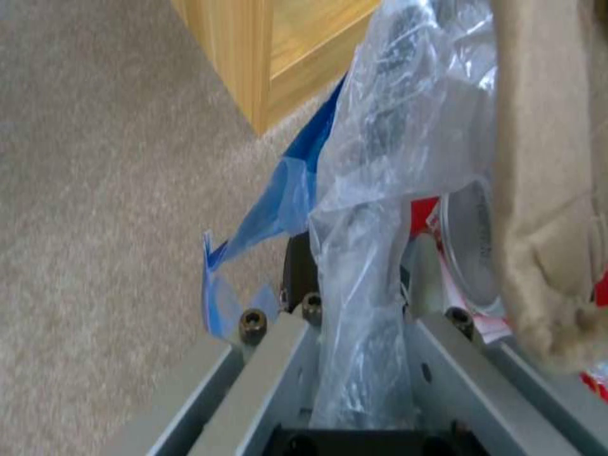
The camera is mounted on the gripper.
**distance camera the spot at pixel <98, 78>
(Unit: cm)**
Roughly 48.9 cm.

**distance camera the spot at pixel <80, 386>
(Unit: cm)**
Roughly 36.4 cm.

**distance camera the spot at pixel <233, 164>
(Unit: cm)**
Roughly 48.4 cm.

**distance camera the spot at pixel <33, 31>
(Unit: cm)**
Roughly 49.6 cm.

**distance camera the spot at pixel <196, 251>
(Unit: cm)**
Roughly 43.5 cm.

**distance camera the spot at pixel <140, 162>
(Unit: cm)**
Roughly 45.9 cm.

